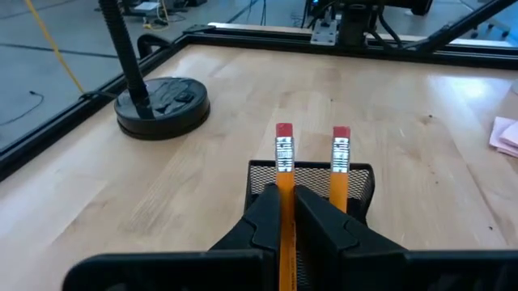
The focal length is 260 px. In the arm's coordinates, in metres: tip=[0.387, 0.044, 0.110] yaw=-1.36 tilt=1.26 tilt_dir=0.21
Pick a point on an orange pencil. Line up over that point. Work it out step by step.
Orange pencil: at (284, 179)
Going straight down, the gripper lands at: (285, 193)
Gap right in the picture ≈ -0.001 m
Gap up in the picture ≈ 0.003 m
Picture right, in the arm's axes = (cos(yaw), sin(yaw)) = (cos(-1.36), sin(-1.36)) = (0.209, -0.978)
Picture up, in the arm's axes = (-sin(yaw), cos(yaw)) = (0.978, 0.209)
Move = gap right × picture right + gap up × picture up = -0.001 × (0.209, -0.978) + 0.003 × (0.978, 0.209) = (0.003, 0.002) m
New position = tip + move = (0.387, 0.044) + (0.003, 0.002) = (0.390, 0.046) m
Distance to move = √(0.003² + 0.002²) = 0.004 m
Lined up to begin with (within 0.02 m)? 0.004 < 0.02, so yes
